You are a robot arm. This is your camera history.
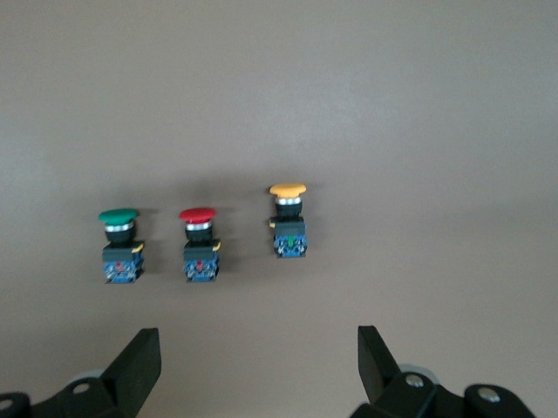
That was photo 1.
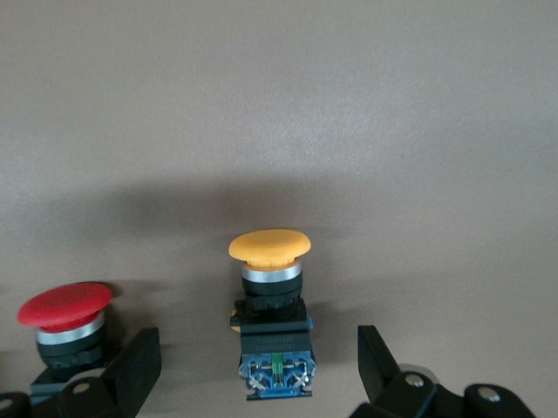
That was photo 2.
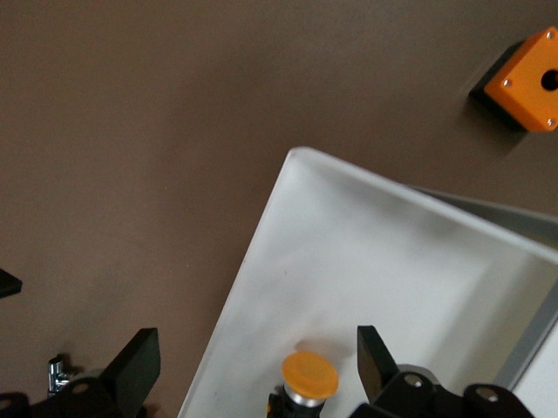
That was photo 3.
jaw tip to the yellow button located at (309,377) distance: 7.7 cm
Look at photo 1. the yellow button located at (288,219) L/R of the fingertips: Right
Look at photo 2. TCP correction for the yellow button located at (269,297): Right 0.5 cm, up 1.8 cm
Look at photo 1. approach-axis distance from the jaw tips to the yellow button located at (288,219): 21.7 cm
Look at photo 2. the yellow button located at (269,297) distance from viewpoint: 16.3 cm
